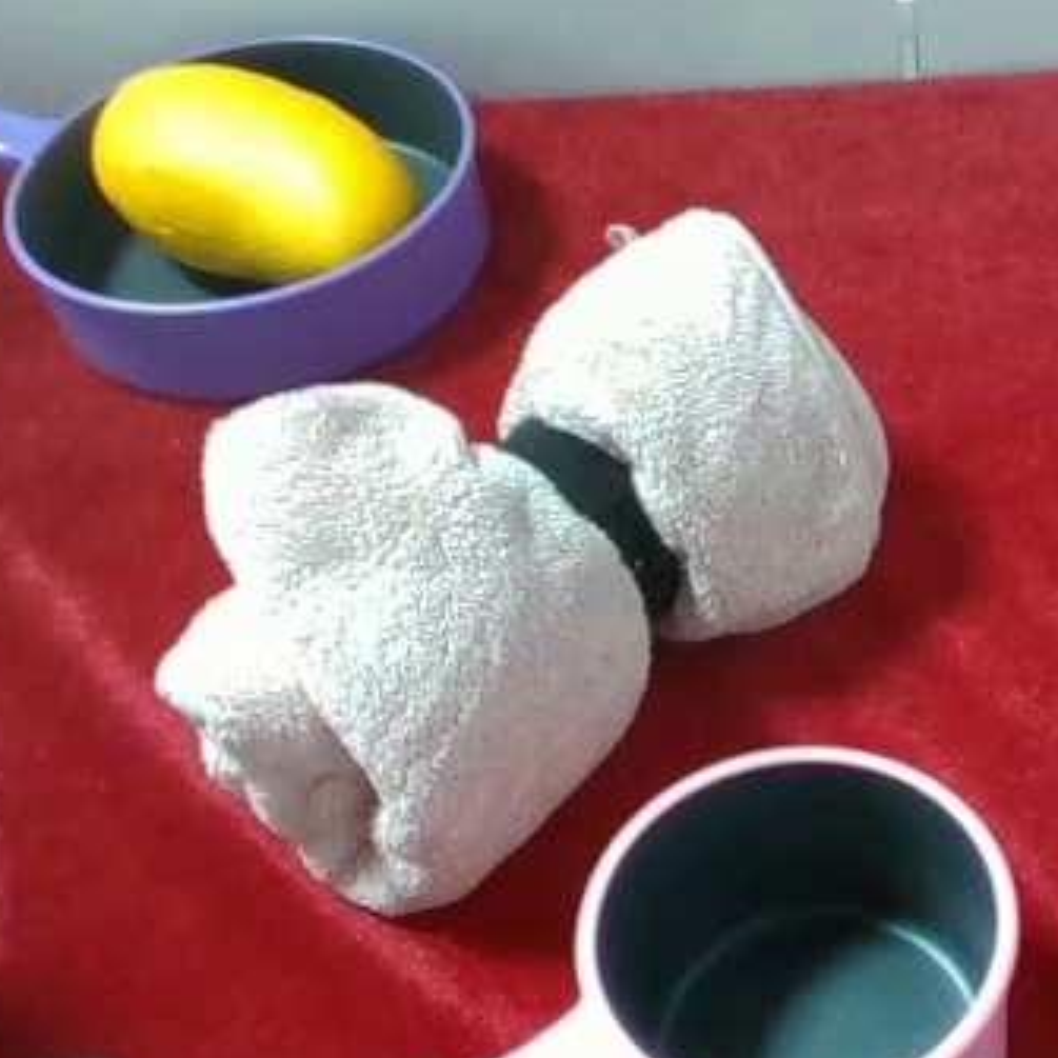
Along its longest axis, the mango @ <254, 178> measures 102 millimetres.
Edge to edge, the mango @ <254, 178> spans 61 millimetres.
In camera coordinates, the mango @ <254, 178> has a depth of 572 millimetres.
